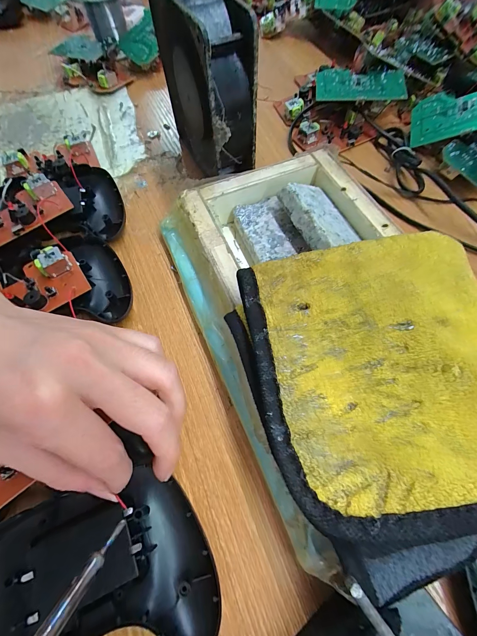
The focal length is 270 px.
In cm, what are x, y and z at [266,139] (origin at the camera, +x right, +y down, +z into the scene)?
(3.3, -21.2, 32.4)

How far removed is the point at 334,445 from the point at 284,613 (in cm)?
10.0

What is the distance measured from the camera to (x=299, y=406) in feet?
0.427

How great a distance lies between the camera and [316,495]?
0.113 m

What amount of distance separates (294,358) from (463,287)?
0.307 feet

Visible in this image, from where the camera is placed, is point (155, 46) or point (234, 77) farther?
point (155, 46)

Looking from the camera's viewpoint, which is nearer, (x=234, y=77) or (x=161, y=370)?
(x=161, y=370)

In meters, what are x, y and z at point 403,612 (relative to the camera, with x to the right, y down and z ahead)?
(0.077, 0.137, 0.127)

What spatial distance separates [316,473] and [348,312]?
0.264 ft

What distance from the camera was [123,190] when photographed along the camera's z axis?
27.7 cm

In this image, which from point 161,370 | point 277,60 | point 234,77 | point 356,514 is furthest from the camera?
point 277,60

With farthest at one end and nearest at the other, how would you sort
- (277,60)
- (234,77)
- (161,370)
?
1. (277,60)
2. (234,77)
3. (161,370)

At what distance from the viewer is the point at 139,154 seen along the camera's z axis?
300 millimetres

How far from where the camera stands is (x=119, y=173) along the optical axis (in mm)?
288

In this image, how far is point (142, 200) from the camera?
0.274 m

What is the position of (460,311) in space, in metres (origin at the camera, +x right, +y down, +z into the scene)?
(0.109, -0.003, 0.134)

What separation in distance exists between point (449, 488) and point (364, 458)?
33 millimetres

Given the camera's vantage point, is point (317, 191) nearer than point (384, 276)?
No

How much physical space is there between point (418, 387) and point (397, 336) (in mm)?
26

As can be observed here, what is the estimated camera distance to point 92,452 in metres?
0.114

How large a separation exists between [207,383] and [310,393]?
0.083 metres

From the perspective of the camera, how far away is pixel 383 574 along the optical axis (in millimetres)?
114

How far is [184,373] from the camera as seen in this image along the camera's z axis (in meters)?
0.197
